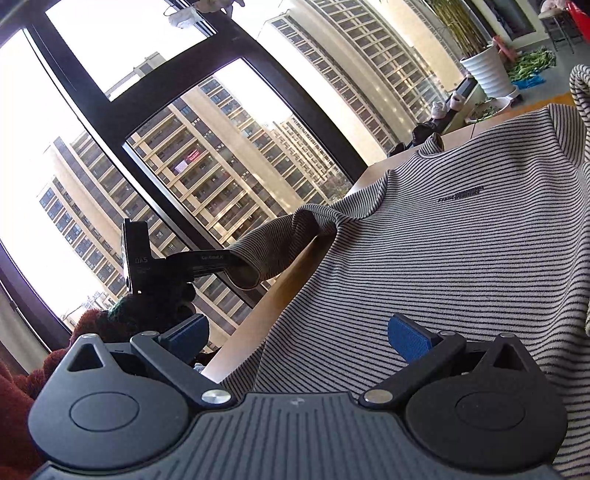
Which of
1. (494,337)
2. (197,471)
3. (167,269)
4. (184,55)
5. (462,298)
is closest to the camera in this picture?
(197,471)

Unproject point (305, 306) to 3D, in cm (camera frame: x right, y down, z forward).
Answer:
(0.9, 6.0, 29.5)

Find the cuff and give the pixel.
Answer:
(266, 259)

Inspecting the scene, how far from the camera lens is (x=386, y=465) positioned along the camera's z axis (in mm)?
35

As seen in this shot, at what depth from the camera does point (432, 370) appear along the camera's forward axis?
64mm

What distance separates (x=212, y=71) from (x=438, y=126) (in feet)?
3.958

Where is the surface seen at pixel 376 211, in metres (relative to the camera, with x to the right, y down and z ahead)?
(0.106, -0.053, 0.355)

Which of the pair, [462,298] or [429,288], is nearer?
[462,298]

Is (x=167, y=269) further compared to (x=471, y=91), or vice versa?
(x=471, y=91)

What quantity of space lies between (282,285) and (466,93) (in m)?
1.963

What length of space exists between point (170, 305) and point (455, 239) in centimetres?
31.0

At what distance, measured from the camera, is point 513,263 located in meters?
0.138

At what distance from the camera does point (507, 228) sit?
161 millimetres

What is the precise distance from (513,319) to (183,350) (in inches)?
6.50

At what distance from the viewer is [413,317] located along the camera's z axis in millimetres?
178

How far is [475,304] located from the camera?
14.3cm

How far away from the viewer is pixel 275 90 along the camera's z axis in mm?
1004

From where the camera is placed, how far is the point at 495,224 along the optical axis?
0.174 m
